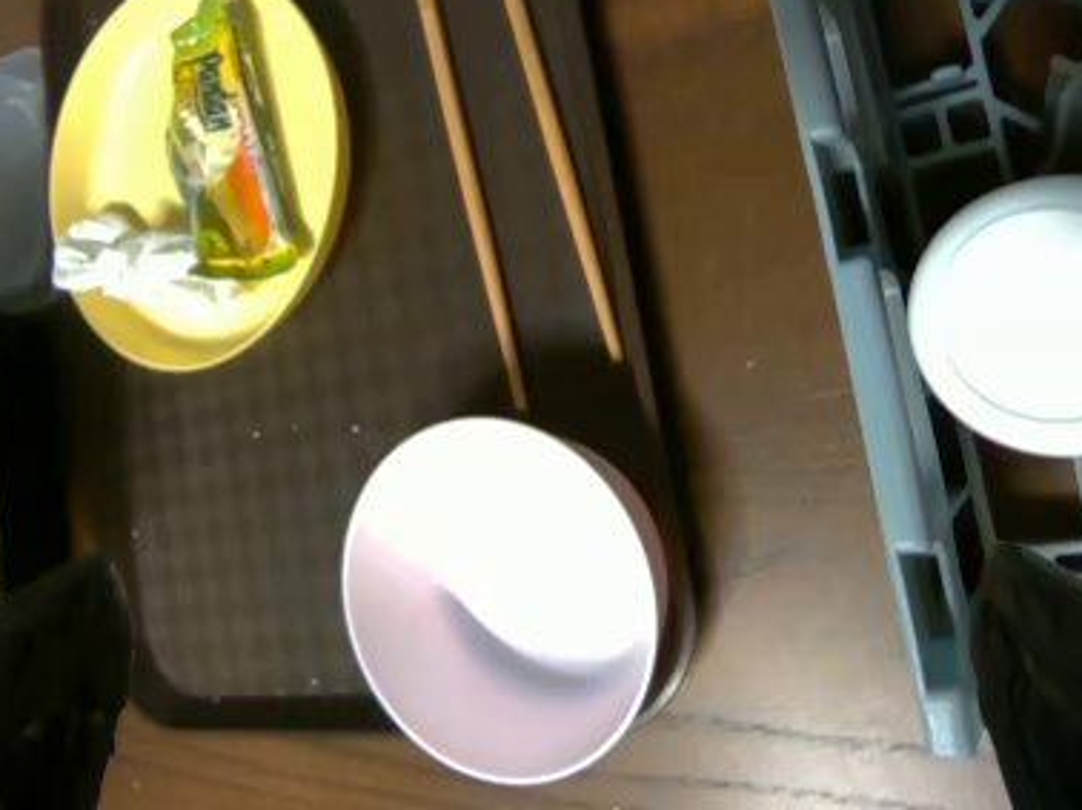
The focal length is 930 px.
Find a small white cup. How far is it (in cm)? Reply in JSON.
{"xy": [1077, 290], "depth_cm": 19.3}
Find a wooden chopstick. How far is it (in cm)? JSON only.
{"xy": [571, 181], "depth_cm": 34.5}
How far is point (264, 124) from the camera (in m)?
0.41
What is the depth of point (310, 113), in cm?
40.1
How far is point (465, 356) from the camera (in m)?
0.37
